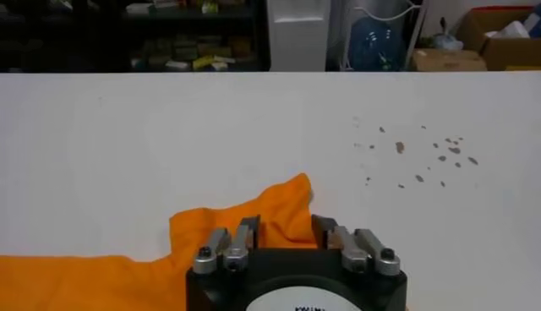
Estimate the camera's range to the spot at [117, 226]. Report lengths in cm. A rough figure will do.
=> That's 26cm.
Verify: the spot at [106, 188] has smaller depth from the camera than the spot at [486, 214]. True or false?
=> False.
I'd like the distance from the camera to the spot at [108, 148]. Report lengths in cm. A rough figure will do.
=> It's roughly 32cm from the lens.
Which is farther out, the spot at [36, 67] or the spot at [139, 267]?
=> The spot at [36, 67] sits farther back.
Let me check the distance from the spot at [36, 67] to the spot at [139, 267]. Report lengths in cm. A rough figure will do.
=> Just about 109cm.
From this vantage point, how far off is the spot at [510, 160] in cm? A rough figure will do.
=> Somewhere near 28cm.
